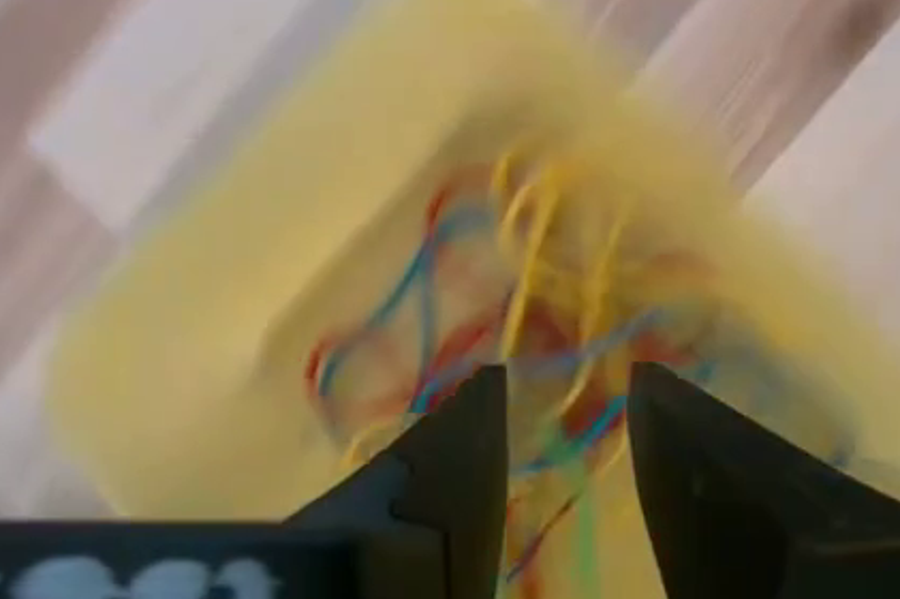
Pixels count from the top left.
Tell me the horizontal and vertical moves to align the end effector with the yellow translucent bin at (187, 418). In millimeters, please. Translate 106 millimeters left and 54 millimeters down.
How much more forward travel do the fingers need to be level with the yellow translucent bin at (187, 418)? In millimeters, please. About 80 millimeters, forward only.
